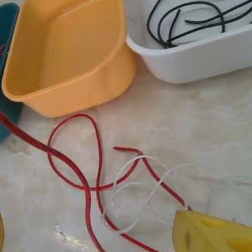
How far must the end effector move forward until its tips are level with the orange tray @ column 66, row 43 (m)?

about 0.358 meters

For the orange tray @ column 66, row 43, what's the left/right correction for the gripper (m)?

left: 0.031 meters

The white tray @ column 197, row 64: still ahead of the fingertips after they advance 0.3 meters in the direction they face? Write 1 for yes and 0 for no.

0

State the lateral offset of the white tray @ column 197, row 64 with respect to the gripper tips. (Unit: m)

right: 0.101 meters

